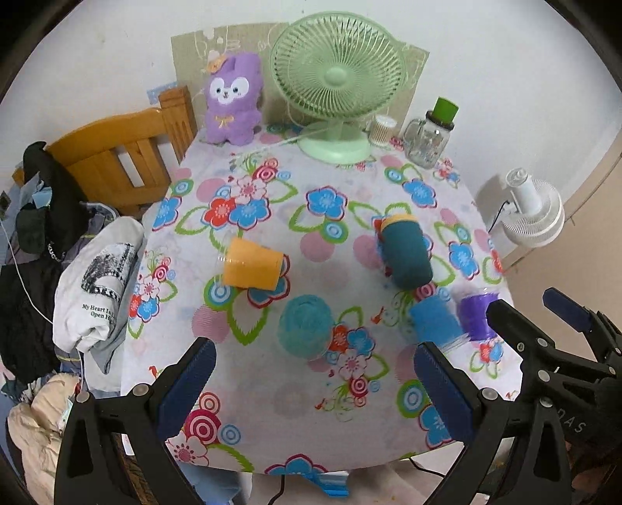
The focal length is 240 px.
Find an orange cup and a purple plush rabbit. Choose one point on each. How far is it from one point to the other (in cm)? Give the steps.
Orange cup: pixel (251, 265), depth ≈ 29.1 cm
Purple plush rabbit: pixel (234, 86), depth ≈ 37.2 cm
Offset in the image plane ≈ 39.1 cm
Depth offset = 37.2 − 29.1 = 8.1 cm
Total distance = √(offset in the image plane² + depth offset²) = √(39.1² + 8.1²) = 39.9 cm
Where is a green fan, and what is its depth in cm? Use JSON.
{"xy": [338, 67], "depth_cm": 25.4}
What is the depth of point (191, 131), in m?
0.479
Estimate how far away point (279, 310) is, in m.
0.326
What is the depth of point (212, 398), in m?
0.260
